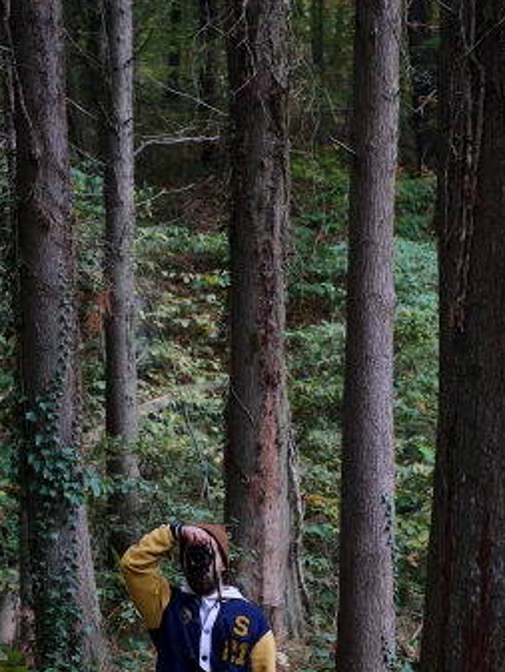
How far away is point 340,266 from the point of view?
20741 millimetres

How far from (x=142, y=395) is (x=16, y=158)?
594 centimetres

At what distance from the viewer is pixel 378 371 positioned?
33.8 ft

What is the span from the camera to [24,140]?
12.0m

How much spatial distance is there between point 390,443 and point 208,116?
14353 millimetres

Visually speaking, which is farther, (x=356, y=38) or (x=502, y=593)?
(x=356, y=38)

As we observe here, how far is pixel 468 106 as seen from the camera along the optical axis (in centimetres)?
534

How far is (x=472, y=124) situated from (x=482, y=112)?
69 millimetres

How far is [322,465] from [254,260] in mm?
6899

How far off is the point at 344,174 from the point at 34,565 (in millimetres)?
12043

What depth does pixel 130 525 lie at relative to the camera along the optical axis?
573 inches

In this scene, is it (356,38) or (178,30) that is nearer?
(356,38)

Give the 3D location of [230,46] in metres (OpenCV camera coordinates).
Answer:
(-0.20, -2.50, 12.00)

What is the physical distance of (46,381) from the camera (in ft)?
38.9

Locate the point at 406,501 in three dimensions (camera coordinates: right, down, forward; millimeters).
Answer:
(2058, 2218, 17921)

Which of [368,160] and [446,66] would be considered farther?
[368,160]

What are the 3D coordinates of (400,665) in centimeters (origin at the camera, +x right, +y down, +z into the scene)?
(123, 272, 1094)

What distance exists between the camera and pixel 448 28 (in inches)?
225

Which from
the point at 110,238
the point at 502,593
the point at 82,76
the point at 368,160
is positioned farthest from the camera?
the point at 82,76

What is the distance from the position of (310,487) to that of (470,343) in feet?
42.3

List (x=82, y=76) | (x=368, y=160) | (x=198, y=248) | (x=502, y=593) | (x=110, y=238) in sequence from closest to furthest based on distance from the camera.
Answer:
1. (x=502, y=593)
2. (x=368, y=160)
3. (x=110, y=238)
4. (x=198, y=248)
5. (x=82, y=76)

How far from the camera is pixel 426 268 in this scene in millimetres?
19627

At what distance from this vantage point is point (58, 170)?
1200cm
